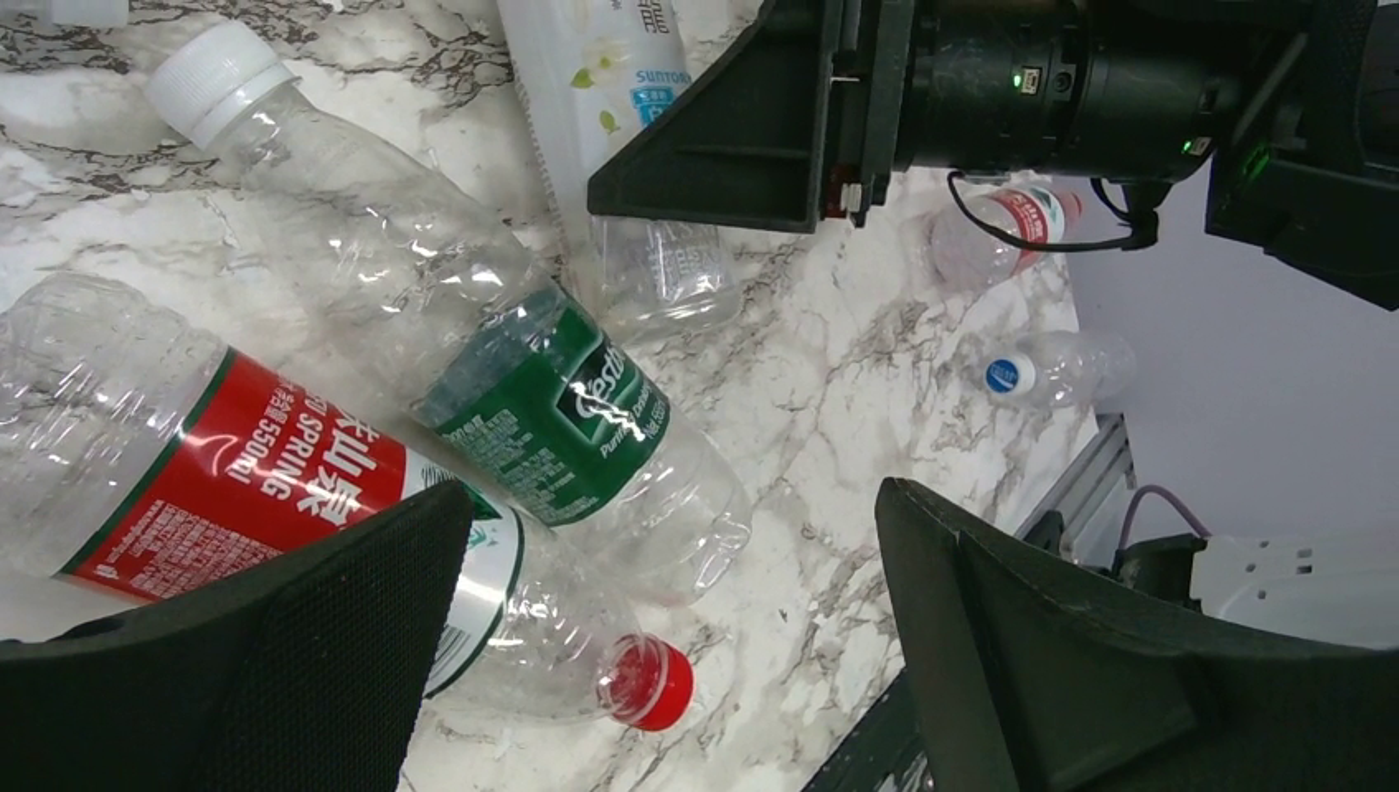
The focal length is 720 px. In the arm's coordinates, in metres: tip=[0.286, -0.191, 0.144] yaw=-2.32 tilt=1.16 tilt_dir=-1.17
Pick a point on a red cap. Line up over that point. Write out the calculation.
Red cap: at (654, 680)
Where the gripper would land: (413, 491)
Gap right in the image ≈ 0.073 m
Gap up in the image ≈ -0.068 m
Image right, in the arm's axes = (cos(yaw), sin(yaw)) = (cos(-2.32), sin(-2.32)) = (-0.681, -0.732)
Image up, in the arm's axes = (-sin(yaw), cos(yaw)) = (0.732, -0.681)
Move = gap right × image right + gap up × image up = 0.073 × (-0.681, -0.732) + (-0.068) × (0.732, -0.681) = (-0.099, -0.007) m
Target = tip + move = (0.286, -0.191) + (-0.099, -0.007) = (0.187, -0.198) m
Length of the move = √((-0.099)² + (-0.007)²) = 0.099 m
Lined up to begin with (within 0.02 m)? 0.099 ≥ 0.02, so no
